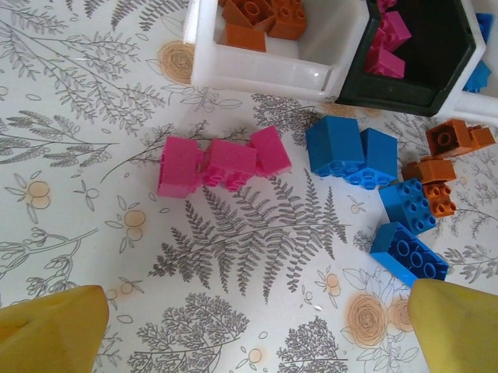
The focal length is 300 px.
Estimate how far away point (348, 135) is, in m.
0.243
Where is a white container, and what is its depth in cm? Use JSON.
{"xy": [306, 69], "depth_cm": 23.0}
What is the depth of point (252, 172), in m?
0.202
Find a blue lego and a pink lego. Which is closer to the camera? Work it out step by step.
Blue lego: pixel (397, 249), depth ≈ 24.4 cm
Pink lego: pixel (274, 162), depth ≈ 21.1 cm
Comparison: 21.1 < 24.4
Answer: pink lego
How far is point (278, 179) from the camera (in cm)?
24.5
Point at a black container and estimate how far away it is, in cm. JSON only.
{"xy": [436, 54], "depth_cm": 28.5}
